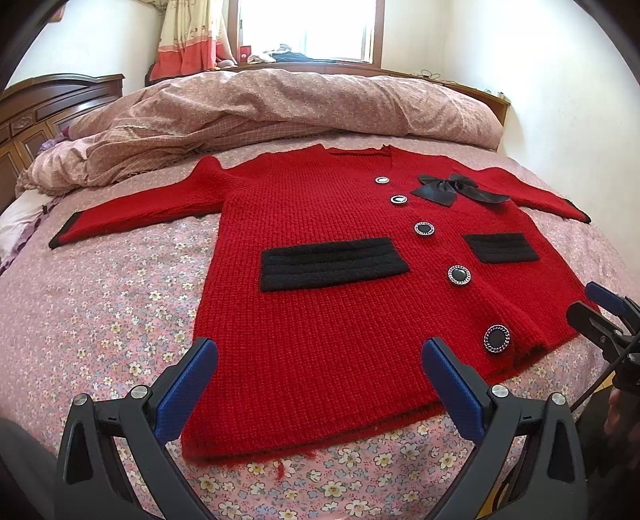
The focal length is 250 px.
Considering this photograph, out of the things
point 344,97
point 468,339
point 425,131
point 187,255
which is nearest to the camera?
point 468,339

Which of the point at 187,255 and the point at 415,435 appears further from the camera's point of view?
the point at 187,255

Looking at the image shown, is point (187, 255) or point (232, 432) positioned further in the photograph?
point (187, 255)

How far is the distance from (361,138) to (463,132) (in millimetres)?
374

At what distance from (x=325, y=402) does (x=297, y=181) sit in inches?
10.72

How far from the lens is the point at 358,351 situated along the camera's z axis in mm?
140

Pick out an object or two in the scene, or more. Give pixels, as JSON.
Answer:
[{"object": "floral bedsheet", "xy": [100, 312]}]

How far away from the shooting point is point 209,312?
15.8 cm

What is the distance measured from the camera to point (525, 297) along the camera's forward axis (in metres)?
0.16

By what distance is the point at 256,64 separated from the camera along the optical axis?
156.6 cm

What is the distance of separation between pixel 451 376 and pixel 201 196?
321 mm

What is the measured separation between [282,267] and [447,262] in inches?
5.51

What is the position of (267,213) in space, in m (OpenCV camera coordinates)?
(-0.055, -0.058, 0.250)

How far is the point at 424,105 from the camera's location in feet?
1.69

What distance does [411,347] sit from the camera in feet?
0.46

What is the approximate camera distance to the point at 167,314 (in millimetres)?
165

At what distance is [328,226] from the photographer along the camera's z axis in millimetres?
232

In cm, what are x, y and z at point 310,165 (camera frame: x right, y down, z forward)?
(-1.5, -16.1, 35.9)
